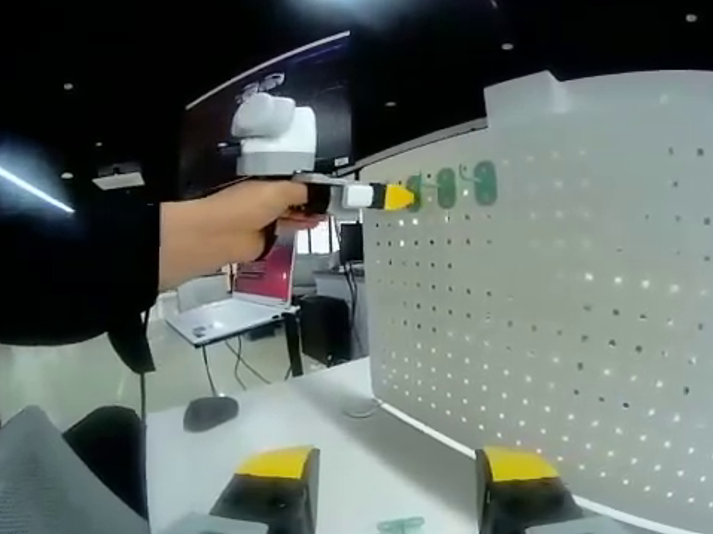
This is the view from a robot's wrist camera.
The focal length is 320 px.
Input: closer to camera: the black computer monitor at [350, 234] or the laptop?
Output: the laptop
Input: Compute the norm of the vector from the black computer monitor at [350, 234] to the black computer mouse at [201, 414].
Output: around 2586 millimeters
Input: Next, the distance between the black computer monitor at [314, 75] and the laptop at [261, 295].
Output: around 566 millimeters
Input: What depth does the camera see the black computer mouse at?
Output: around 413 millimeters
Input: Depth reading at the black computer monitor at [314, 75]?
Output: around 560 millimeters
